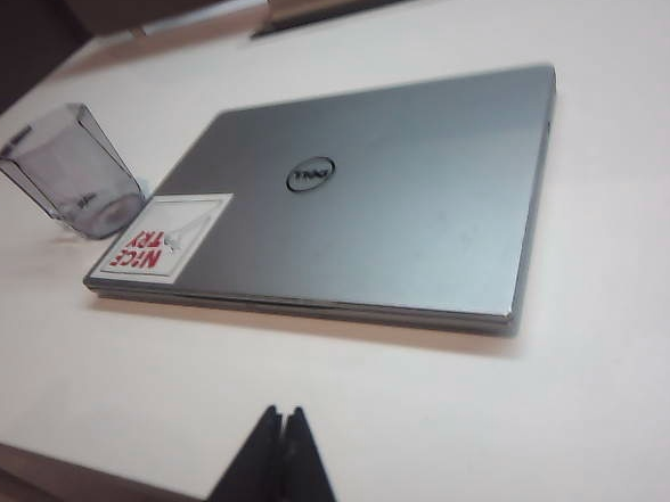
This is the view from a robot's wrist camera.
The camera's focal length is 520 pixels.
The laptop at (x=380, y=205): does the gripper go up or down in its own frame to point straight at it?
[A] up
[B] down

[B] down

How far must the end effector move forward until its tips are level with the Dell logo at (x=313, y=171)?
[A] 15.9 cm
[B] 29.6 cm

[B] 29.6 cm

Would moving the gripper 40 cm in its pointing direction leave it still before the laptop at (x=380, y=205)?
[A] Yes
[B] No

[B] No

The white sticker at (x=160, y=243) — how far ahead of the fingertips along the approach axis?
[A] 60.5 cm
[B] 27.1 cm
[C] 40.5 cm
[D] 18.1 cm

[B] 27.1 cm

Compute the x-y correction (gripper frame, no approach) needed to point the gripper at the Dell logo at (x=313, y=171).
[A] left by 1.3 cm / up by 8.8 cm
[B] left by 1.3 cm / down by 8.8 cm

[B] left by 1.3 cm / down by 8.8 cm

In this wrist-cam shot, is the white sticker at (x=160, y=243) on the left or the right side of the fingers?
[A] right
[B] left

[B] left

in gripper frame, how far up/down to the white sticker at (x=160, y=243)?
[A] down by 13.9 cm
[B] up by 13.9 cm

[A] down by 13.9 cm

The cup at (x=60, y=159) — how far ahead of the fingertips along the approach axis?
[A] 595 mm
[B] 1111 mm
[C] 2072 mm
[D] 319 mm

[D] 319 mm

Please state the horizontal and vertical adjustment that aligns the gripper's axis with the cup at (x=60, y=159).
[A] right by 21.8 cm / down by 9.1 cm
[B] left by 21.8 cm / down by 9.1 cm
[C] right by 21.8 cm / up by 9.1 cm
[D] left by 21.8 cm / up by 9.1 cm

[B] left by 21.8 cm / down by 9.1 cm

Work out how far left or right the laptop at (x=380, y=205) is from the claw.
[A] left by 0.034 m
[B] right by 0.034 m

[B] right by 0.034 m

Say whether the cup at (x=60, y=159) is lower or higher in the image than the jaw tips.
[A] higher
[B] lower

[A] higher

